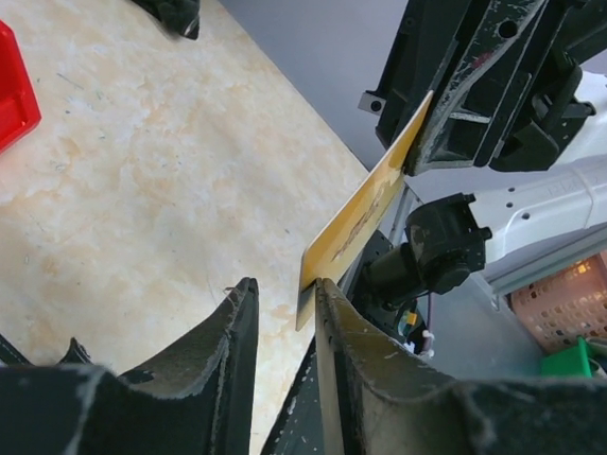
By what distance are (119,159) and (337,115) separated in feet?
1.587

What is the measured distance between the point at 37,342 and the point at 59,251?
67 millimetres

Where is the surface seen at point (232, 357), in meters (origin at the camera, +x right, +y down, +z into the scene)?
(-0.013, 0.024, 0.085)

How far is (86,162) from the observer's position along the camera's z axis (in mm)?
370

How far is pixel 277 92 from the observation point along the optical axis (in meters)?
0.679

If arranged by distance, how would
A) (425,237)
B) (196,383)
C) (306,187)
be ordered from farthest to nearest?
(306,187), (425,237), (196,383)

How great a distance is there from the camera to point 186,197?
17.01 inches

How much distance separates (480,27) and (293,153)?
0.427 metres

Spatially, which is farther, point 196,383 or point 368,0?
point 368,0

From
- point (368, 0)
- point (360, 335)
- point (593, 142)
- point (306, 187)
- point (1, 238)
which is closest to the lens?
point (360, 335)

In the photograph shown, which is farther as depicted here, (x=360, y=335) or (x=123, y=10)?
(x=123, y=10)

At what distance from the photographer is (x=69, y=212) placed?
337 millimetres

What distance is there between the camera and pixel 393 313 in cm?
55.9

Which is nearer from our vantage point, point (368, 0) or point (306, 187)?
point (306, 187)

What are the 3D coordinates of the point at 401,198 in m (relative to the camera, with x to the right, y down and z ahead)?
(0.168, -0.049, 0.797)

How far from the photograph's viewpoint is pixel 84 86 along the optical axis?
0.412 m

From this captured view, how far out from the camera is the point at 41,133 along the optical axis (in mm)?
354

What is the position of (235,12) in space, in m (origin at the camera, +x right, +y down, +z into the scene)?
(-0.113, -0.355, 0.749)

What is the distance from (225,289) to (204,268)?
2.6 cm

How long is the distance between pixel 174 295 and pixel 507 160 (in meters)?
0.276

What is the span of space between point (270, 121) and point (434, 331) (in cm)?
36.1

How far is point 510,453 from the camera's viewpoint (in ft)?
0.102

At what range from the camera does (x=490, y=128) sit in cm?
23.3
